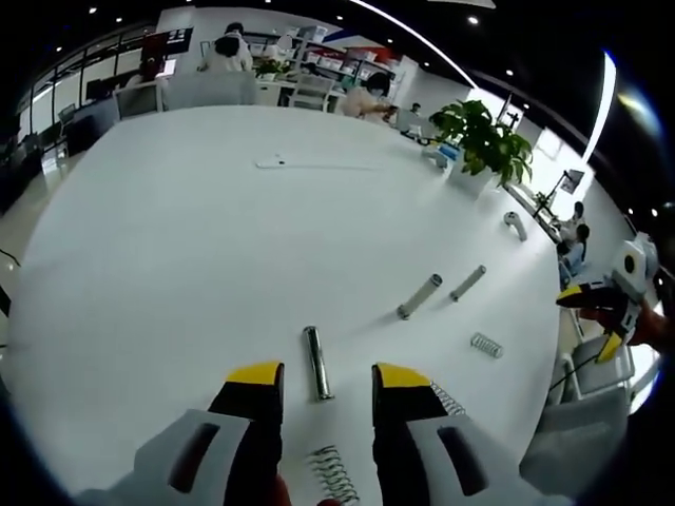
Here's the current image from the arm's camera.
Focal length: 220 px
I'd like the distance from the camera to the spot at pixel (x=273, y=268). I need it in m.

0.208

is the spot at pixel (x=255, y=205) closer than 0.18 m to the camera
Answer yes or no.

No

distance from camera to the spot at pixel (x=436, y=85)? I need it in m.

4.237

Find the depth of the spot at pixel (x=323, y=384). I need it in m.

0.144

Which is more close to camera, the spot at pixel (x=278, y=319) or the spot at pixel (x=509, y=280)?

spot at pixel (x=278, y=319)

